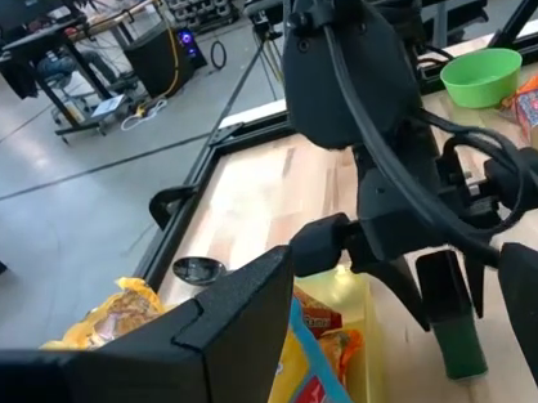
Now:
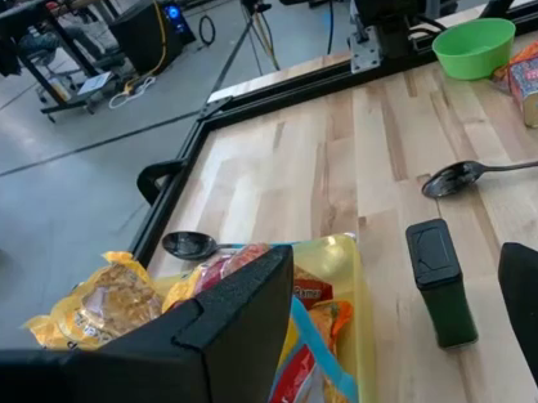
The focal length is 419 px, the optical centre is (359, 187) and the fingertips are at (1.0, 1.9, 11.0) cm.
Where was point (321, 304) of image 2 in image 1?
[330, 333]
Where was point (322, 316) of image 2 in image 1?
[331, 345]
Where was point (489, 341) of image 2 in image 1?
[499, 373]
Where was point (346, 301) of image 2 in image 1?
[356, 330]
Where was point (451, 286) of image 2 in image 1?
[460, 318]
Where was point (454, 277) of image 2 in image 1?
[464, 309]
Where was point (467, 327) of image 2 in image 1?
[477, 360]
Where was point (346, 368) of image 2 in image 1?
[356, 401]
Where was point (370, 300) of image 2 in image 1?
[379, 330]
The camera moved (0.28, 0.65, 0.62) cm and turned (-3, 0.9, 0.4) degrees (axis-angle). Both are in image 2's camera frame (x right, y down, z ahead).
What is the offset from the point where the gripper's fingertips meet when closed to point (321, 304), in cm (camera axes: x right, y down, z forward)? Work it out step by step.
Same point in image 1: (330, 333)
Lens distortion: small
With the camera's turn undone = (330, 333) rotated by (3, -0.9, -0.4) degrees = (325, 309)
Shift in y = 309 - 304 = 5 px, too small to triangulate
Estimated depth ≈ 35.2 cm
Right of the camera = (x - centre x) * depth / focal length = (321 - 359) * 35.2 / 419 = -3.2 cm
Down from the camera = (y - centre y) * depth / focal length = (304 - 187) * 35.2 / 419 = 9.8 cm
From the fingertips = (right, down, depth) - fingertips = (-3.2, 9.8, 35.2) - (1.0, 1.9, 11.0) = (-4.2, 7.9, 24.2) cm
Between the fingers? no
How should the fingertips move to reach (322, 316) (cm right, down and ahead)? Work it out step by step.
Same point in image 1: (331, 345)
Lens distortion: small
With the camera's turn undone = (331, 345) rotated by (3, -0.9, -0.4) degrees = (326, 321)
Shift in y = 321 - 316 = 5 px, too small to triangulate
Estimated depth ≈ 33.7 cm
Right of the camera = (x - centre x) * depth / focal length = (322 - 359) * 33.7 / 419 = -3.0 cm
Down from the camera = (y - centre y) * depth / focal length = (316 - 187) * 33.7 / 419 = 10.4 cm
From the fingertips = (right, down, depth) - fingertips = (-3.0, 10.4, 33.7) - (1.0, 1.9, 11.0) = (-4.0, 8.5, 22.7) cm
Between the fingers? no
